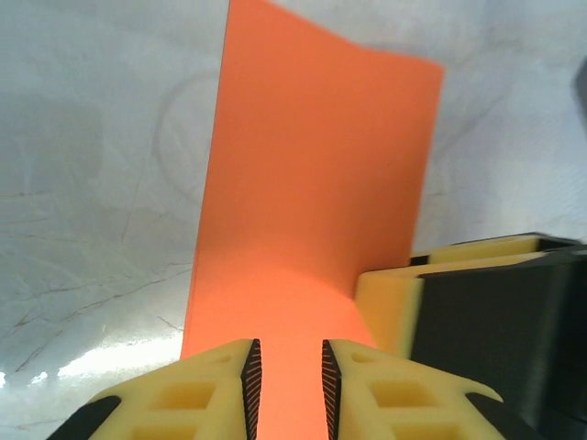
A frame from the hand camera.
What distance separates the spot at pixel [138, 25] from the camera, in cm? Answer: 9.3 cm
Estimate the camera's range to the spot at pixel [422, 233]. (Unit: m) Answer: 0.176 m
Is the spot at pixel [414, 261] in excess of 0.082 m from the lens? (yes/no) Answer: yes
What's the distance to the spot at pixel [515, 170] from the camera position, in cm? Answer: 21.8 cm
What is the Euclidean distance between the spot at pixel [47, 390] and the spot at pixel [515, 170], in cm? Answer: 24.9 cm
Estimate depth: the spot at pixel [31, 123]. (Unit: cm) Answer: 8.4 cm
